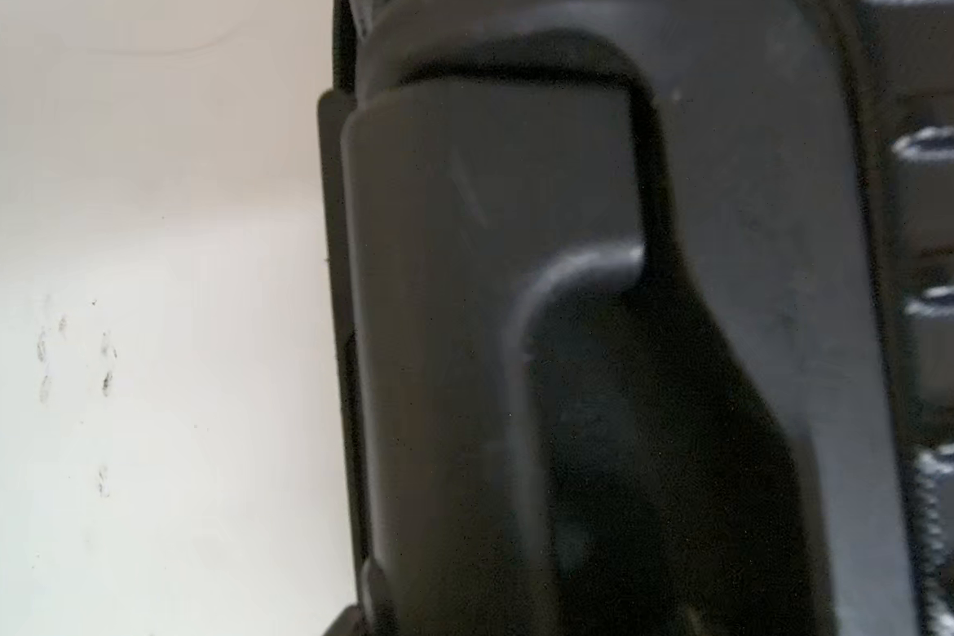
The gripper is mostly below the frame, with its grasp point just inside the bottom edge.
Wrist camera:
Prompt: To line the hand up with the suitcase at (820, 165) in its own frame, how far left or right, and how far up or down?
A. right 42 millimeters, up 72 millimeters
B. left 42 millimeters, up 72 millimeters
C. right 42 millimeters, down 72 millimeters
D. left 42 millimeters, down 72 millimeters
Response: A

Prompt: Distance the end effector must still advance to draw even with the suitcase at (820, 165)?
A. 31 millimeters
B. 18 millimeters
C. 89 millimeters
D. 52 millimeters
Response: B

